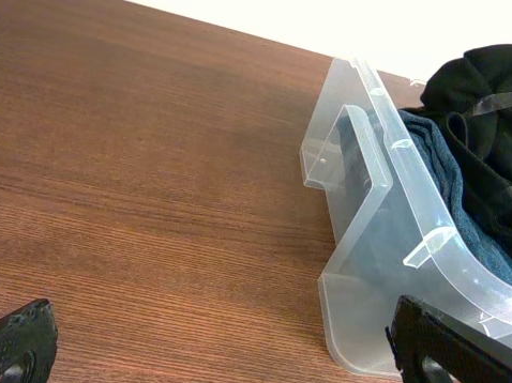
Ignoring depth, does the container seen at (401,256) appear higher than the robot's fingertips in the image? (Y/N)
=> Y
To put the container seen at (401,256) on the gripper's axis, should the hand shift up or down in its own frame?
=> down
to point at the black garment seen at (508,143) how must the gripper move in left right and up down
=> 190 millimeters to the right and 0 millimeters up
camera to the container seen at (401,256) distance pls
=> 177 millimeters
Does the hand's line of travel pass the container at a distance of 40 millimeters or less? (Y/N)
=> N
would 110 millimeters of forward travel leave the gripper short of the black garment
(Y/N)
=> Y
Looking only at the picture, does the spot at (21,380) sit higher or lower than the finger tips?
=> lower
